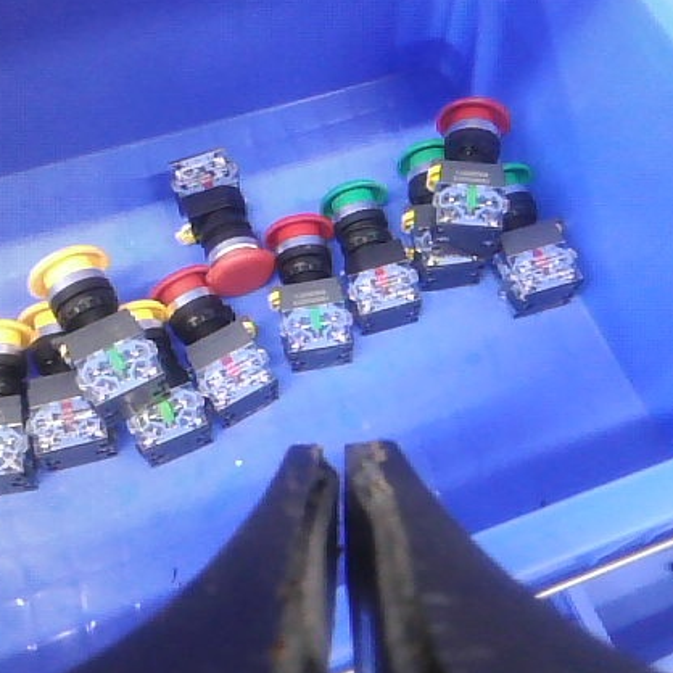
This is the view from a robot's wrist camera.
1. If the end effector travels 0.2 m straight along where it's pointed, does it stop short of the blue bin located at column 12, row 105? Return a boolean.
true
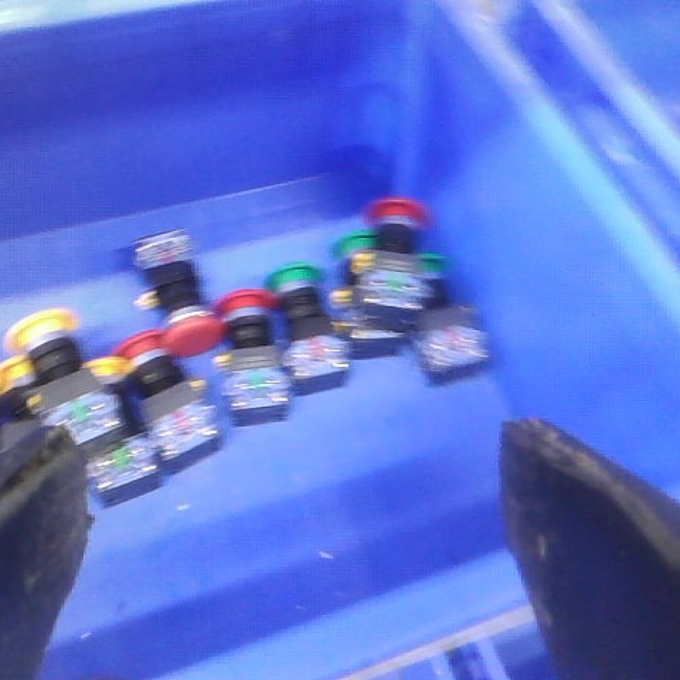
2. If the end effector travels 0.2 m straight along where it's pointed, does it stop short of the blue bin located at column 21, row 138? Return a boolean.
true
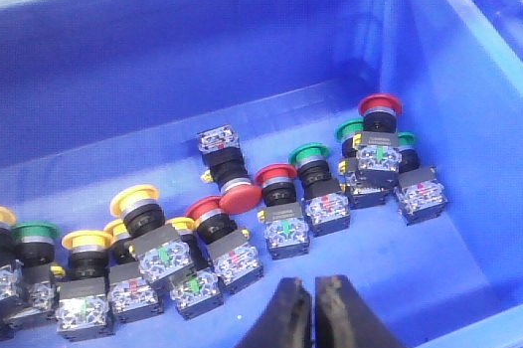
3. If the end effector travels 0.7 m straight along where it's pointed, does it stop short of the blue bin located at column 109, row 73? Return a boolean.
false
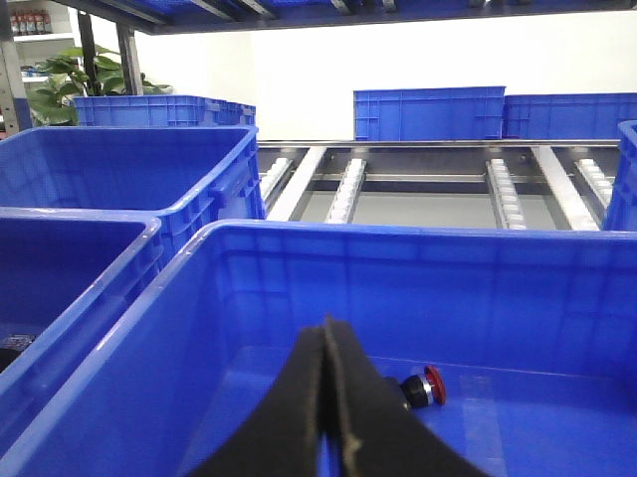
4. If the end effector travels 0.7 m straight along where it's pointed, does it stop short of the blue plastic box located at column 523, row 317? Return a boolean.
false
